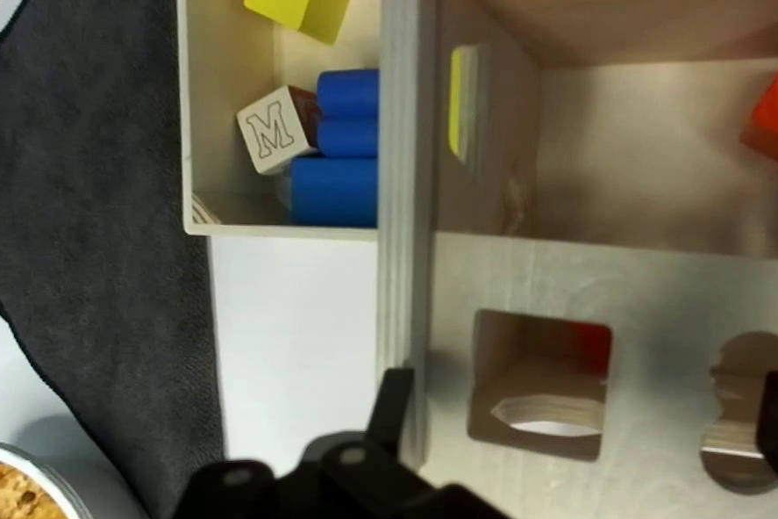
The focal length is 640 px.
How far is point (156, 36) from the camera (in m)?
0.327
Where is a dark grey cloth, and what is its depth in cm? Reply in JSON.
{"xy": [85, 260], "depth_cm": 36.9}
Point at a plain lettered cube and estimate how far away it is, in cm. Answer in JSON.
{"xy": [280, 119], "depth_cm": 28.7}
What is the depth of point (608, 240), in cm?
27.8
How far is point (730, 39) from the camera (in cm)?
23.2
